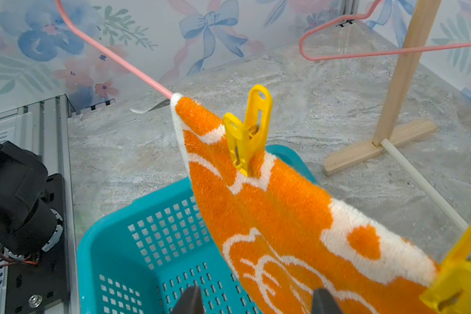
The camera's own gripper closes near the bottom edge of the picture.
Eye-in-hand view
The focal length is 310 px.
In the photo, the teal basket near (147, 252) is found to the left of the gripper.
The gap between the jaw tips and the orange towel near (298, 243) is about 3 in.
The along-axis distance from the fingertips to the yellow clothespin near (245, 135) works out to 3 in.
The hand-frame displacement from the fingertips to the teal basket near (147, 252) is 6 in to the left, 8 in down and 8 in forward.
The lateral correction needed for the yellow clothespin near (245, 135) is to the left.
